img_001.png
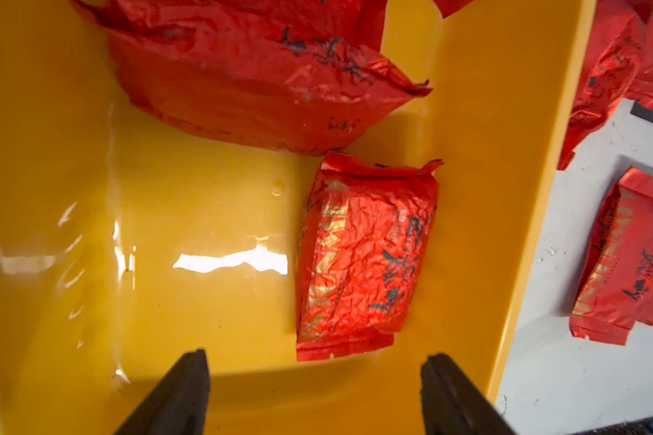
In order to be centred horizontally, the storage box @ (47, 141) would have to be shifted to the right.
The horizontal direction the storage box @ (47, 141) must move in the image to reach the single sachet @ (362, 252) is right.
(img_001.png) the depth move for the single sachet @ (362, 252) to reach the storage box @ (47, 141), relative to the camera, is closer
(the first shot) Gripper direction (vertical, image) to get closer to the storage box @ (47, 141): up.
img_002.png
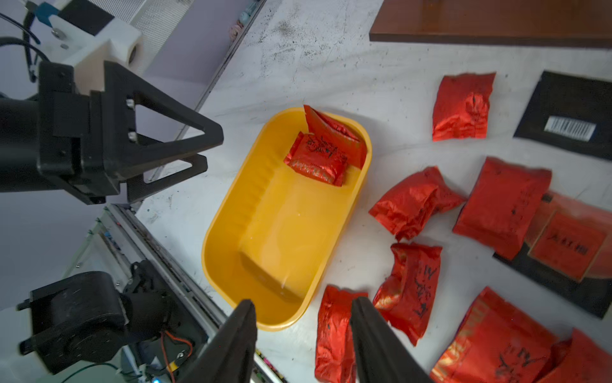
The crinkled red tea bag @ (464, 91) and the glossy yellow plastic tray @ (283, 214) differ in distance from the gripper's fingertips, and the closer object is the glossy yellow plastic tray.
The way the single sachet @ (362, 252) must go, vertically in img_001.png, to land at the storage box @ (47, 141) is up.
